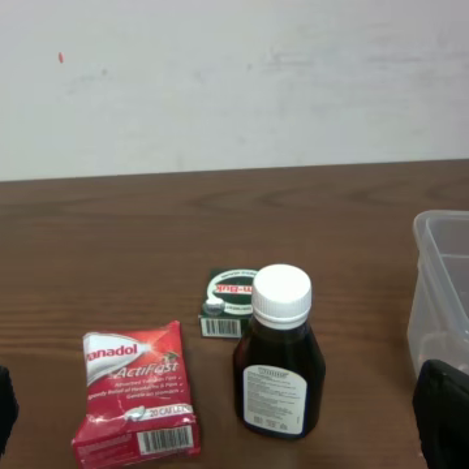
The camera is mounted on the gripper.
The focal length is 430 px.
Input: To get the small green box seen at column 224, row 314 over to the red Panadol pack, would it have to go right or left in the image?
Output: left
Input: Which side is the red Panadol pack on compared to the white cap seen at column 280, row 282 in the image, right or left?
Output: left
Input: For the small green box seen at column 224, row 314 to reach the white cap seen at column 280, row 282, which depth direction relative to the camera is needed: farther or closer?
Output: closer
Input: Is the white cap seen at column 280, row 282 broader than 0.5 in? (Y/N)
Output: Y
